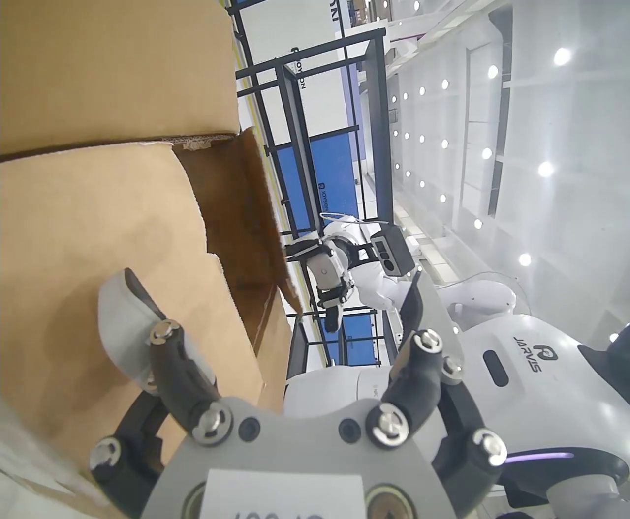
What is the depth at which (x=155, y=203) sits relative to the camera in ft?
0.443

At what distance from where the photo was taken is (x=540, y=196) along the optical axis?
11.200 feet

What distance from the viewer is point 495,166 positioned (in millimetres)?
4084

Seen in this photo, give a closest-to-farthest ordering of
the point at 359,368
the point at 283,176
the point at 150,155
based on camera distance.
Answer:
the point at 150,155 < the point at 359,368 < the point at 283,176

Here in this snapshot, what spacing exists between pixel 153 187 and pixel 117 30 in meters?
0.079

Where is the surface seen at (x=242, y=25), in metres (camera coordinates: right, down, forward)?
(-0.604, -2.463, 2.279)

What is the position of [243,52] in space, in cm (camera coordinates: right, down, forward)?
(-61.4, -226.1, 239.9)

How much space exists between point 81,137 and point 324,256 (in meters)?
0.286

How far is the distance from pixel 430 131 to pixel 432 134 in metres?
0.087

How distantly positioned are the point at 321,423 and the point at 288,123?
1.005 meters

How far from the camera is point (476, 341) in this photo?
17.62 inches

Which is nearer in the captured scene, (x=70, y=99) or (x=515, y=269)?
(x=70, y=99)

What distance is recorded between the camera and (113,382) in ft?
0.338

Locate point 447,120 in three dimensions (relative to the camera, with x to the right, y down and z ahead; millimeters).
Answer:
(3083, -3027, 4764)

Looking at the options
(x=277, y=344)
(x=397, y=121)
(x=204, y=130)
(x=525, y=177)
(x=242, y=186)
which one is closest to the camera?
(x=204, y=130)

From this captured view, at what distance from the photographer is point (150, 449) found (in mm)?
72

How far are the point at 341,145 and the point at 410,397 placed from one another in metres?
3.134

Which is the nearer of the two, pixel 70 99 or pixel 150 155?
pixel 70 99

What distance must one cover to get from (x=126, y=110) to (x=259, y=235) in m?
0.233

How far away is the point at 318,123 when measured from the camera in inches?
106.74

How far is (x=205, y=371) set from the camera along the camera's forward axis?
2.99 inches

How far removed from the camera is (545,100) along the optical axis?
2.966m

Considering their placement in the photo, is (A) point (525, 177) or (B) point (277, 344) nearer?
(B) point (277, 344)
